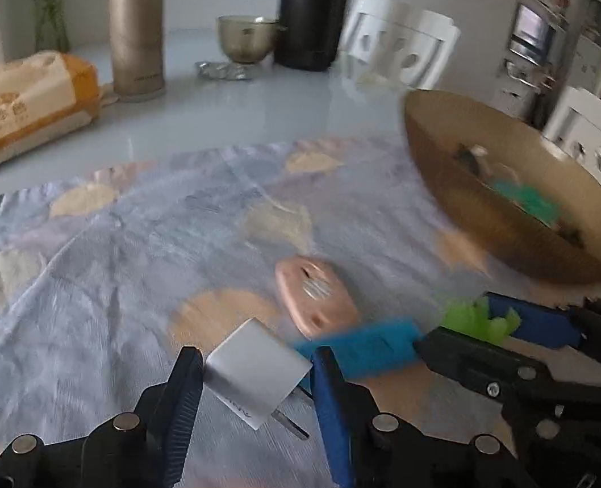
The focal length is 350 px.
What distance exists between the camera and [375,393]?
15.9 cm

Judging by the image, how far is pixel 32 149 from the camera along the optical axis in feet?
0.881

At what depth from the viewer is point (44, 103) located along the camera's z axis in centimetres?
25.3

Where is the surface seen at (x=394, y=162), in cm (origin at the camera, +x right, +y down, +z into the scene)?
(9.6, -8.2, 33.8)

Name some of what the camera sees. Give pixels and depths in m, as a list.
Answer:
- white charger (257, 374): 0.106 m

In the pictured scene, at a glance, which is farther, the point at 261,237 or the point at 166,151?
the point at 166,151

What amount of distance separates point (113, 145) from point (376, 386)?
29.8cm

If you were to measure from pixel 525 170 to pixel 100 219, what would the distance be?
0.427 meters

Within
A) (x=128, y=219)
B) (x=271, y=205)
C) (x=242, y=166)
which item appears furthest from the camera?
(x=242, y=166)

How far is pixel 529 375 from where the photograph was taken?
0.287ft

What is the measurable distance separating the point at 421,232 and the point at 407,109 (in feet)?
0.347

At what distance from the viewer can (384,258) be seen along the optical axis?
0.233 m

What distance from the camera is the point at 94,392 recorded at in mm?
129

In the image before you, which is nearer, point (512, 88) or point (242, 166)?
point (242, 166)

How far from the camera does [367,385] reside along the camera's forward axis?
0.532ft

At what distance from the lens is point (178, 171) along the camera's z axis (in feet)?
0.868

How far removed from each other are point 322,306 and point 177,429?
115 millimetres

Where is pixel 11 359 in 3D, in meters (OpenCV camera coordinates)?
(-0.145, 0.057, 0.125)
